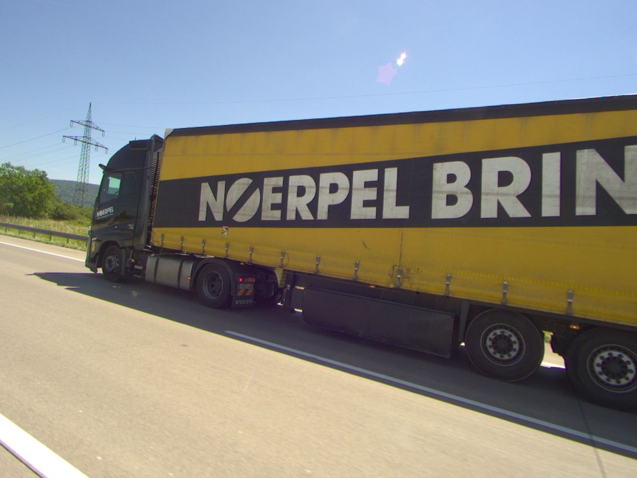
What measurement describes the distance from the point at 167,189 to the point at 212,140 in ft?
5.88

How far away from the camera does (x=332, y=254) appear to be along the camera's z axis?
7.16 meters

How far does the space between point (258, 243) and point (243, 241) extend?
0.42 metres

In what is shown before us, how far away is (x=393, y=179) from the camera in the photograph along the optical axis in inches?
268

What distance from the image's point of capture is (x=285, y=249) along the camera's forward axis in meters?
7.63

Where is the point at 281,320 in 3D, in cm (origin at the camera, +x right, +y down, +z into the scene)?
(-80, 168, 835)

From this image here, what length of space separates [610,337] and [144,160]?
10202mm

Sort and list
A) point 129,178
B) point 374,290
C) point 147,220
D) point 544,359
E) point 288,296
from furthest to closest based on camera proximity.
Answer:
1. point 129,178
2. point 147,220
3. point 288,296
4. point 374,290
5. point 544,359

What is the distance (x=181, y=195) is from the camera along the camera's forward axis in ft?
30.6

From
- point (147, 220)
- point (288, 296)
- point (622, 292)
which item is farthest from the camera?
point (147, 220)

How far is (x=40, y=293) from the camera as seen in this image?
25.3 ft

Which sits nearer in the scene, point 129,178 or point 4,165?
point 129,178

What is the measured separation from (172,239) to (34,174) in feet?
192

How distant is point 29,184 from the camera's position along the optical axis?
53226 mm

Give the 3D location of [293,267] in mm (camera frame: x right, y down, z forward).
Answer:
(-490, 536, 7561)

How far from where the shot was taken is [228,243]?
27.5 feet

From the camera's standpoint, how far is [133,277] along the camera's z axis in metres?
9.88

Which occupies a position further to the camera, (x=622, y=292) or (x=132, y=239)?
(x=132, y=239)

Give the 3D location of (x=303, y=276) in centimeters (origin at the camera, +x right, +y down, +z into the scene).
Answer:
(-32, 74, 798)

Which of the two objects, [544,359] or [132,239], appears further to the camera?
[132,239]

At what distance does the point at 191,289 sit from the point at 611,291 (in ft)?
25.2

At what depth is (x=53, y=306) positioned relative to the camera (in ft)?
22.1

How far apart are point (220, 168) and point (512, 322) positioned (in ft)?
21.0
